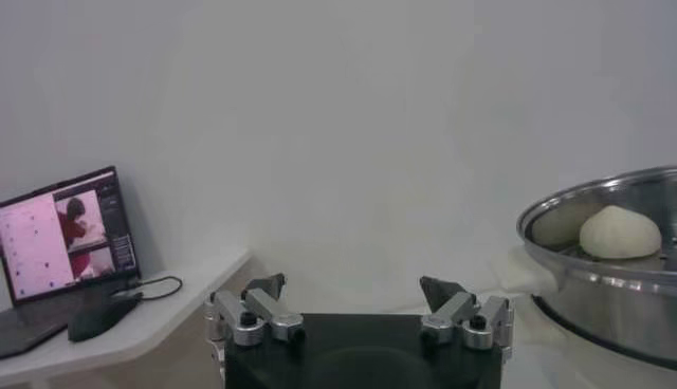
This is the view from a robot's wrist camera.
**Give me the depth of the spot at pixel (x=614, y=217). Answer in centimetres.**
39.8 centimetres.

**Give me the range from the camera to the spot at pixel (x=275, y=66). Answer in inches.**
27.4 inches.

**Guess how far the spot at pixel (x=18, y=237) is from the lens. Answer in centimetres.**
82.8 centimetres.

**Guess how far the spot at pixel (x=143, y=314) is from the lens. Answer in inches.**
20.8 inches.

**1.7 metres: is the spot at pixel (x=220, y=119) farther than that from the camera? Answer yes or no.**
No.

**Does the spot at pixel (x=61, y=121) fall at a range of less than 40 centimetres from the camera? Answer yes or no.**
No.

